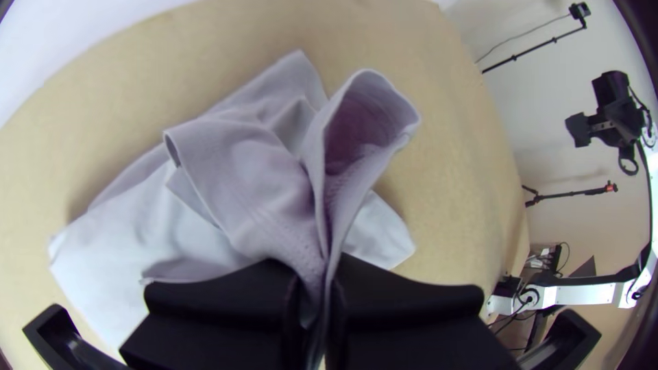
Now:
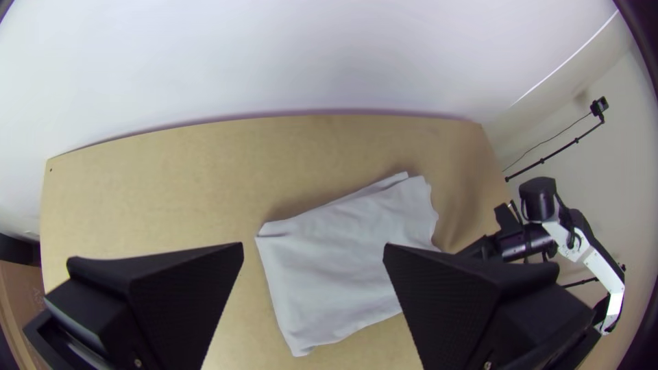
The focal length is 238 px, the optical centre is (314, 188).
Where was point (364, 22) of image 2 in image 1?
out of view
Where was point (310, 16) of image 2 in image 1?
out of view
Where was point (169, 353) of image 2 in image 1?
on the gripper
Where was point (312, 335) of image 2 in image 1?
hidden
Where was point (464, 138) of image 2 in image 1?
[415, 14]
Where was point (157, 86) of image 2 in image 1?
out of view
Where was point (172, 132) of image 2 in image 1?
[4, 132]
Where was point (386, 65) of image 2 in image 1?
out of view
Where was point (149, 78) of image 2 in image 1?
out of view
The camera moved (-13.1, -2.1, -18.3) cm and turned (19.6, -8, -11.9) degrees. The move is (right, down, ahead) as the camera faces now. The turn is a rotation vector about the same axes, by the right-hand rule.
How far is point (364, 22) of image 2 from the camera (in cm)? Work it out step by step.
Same point in image 1: out of view, so can't triangulate
Estimated depth ≈ 26.7 cm
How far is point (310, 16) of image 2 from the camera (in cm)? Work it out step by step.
Same point in image 1: out of view, so can't triangulate
Estimated depth ≈ 24.2 cm
